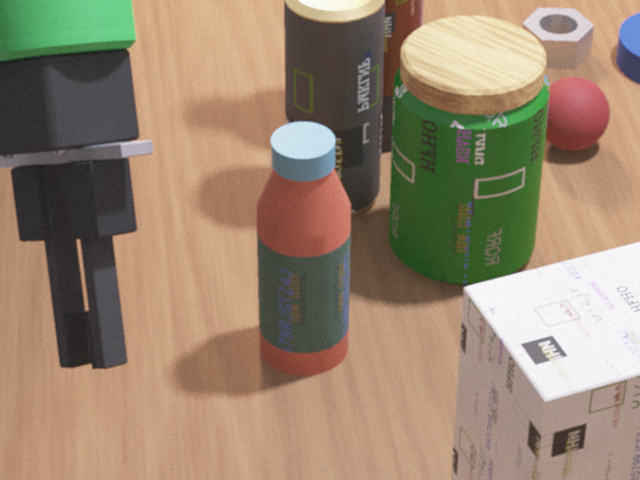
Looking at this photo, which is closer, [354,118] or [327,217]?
[327,217]

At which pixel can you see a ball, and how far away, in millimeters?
(576, 113), 1040 millimeters

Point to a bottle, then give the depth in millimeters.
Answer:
(303, 254), 867 millimeters

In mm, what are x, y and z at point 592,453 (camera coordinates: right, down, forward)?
(105, 83, 705)

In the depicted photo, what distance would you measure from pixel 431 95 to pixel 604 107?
181 millimetres

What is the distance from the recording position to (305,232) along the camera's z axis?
860 millimetres

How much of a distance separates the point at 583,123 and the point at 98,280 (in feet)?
1.199

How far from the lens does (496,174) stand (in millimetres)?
922

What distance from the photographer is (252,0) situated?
1.203 metres

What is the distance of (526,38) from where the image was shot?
93.1cm

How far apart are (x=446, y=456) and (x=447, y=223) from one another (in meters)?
0.132

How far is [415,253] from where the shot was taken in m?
0.964

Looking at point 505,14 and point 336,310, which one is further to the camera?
point 505,14

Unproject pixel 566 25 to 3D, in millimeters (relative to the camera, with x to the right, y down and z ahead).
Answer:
(156, -136, 1154)

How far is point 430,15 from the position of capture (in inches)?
46.80

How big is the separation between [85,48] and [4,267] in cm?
25.2

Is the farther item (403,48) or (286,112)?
(286,112)

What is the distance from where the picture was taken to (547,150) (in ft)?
3.509

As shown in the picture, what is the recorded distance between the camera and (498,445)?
732 mm
